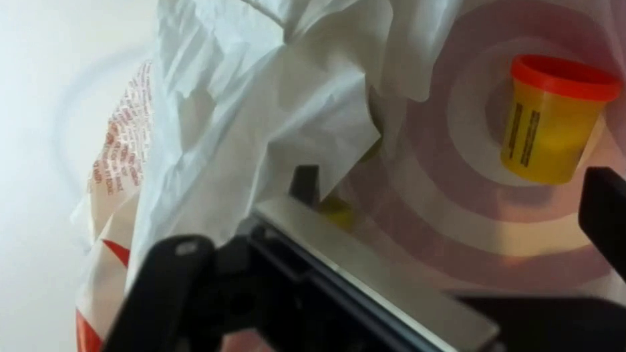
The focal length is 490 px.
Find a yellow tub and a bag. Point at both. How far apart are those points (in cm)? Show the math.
Yellow tub: pixel (542, 134), depth ~ 23.4 cm
Bag: pixel (231, 151), depth ~ 15.3 cm
Difference in the image plane ~ 12.7 cm
Depth difference = 23.4 - 15.3 = 8.1 cm
Total distance = sqrt(difference in the image plane**2 + depth difference**2) = sqrt(12.7**2 + 8.1**2) = 15.1 cm
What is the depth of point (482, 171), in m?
0.28
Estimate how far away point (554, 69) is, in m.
0.24
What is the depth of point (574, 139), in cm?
23.2
